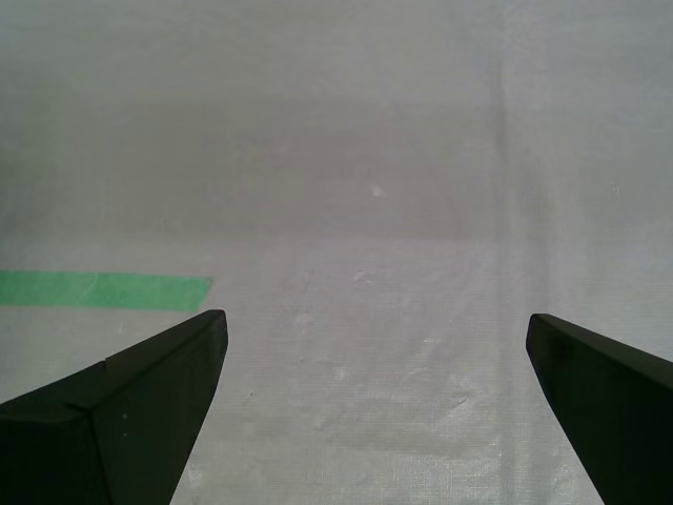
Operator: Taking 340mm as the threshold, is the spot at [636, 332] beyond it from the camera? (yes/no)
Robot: No.
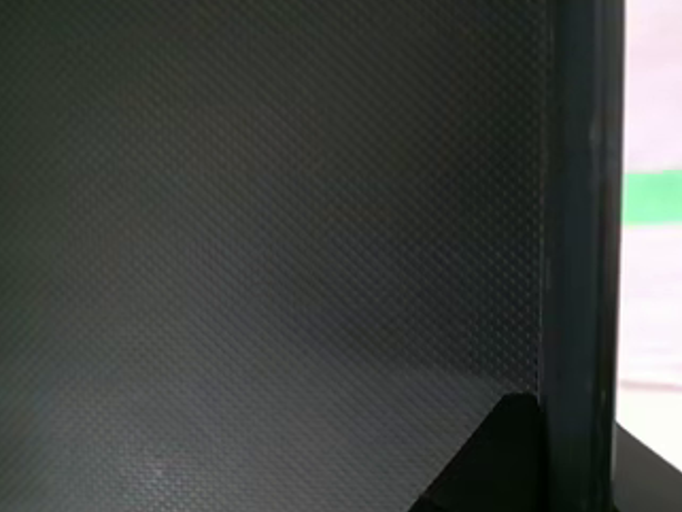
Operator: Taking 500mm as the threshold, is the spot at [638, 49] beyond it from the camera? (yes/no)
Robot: No.
